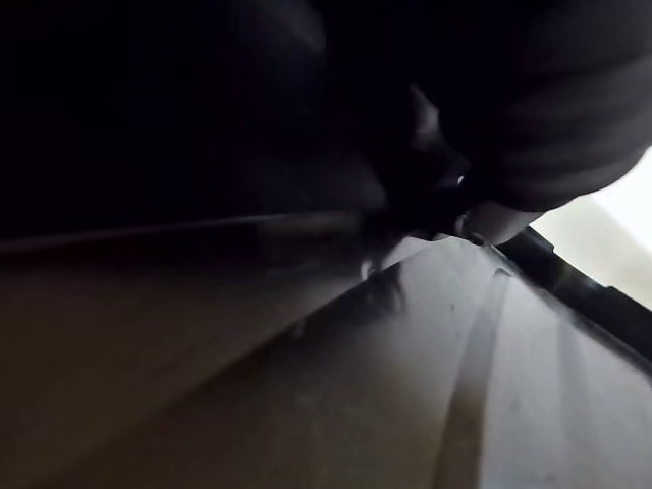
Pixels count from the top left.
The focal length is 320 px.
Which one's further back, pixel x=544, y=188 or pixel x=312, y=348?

pixel x=544, y=188

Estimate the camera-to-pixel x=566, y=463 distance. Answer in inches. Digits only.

3.2

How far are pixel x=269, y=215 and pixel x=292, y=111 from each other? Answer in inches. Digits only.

1.0

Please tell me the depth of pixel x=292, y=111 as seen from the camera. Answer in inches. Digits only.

3.0

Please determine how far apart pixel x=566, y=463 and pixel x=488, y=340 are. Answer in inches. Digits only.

1.4

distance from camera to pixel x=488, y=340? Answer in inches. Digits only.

4.0

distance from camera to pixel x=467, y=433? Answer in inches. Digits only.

2.7

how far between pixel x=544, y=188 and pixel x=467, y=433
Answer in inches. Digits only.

2.5

